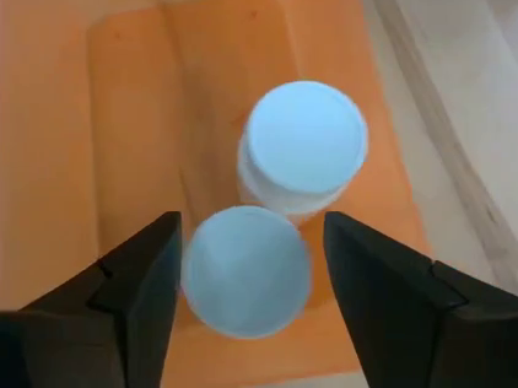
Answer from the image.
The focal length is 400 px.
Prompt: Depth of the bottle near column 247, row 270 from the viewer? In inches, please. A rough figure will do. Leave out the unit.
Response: 4

